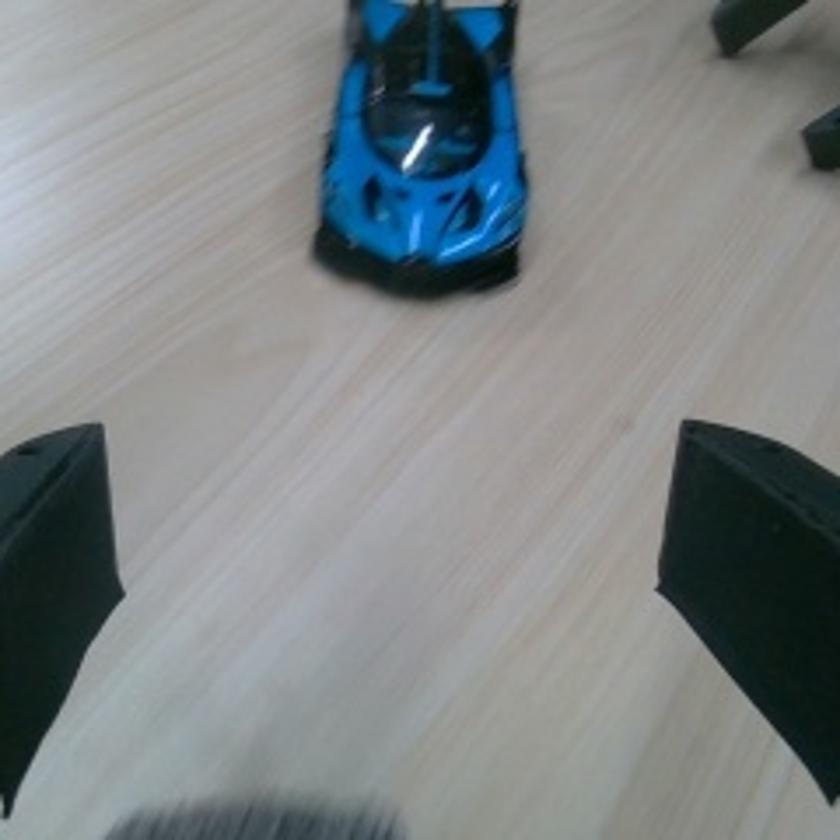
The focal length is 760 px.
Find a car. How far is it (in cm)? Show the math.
Location: (425, 159)
Endpoints: (327, 148), (519, 148)
Size in pixels = 519 - 327 = 192 px
Real size: about 6.3 cm
Distance = focal length * real size / size in pixels = 760 * 6.3 / 192 = 24.9 cm
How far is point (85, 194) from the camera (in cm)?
26.4
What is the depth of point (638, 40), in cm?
34.1
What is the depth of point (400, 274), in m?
0.23
